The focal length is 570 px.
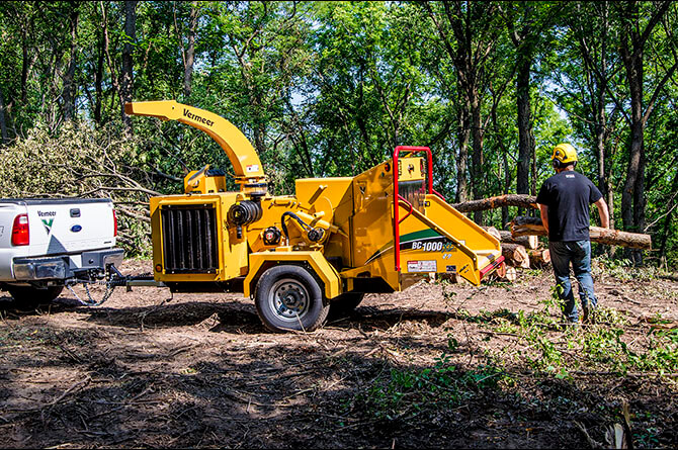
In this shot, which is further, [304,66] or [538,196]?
[304,66]

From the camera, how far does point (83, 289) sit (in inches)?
469

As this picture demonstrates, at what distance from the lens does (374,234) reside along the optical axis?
7.66 m

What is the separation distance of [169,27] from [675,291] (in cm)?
2284

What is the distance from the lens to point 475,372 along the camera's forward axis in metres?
5.34

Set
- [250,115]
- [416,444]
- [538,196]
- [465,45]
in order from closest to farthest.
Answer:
[416,444]
[538,196]
[465,45]
[250,115]

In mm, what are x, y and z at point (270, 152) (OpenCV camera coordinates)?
(-2396, -2555, 19859)

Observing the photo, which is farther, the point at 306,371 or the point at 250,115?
the point at 250,115

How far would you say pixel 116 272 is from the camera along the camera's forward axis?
9203 mm

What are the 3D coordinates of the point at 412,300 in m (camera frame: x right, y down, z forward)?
(1.24, 1.28, 9.56)

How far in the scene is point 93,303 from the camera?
9.56 meters

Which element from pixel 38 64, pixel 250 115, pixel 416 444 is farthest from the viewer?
pixel 38 64

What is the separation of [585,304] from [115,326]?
671cm

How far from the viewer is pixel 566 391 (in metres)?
4.93

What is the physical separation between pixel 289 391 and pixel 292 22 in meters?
17.5

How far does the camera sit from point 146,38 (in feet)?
71.1

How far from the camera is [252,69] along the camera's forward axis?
19141 mm

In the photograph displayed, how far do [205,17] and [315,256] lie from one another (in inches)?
679

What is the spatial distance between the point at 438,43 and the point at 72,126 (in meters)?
11.1

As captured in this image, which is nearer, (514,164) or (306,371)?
(306,371)

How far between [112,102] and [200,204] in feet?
74.1

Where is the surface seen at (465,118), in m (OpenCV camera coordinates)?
(3.92, -3.28, 17.48)

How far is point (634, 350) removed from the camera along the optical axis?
6.09 m
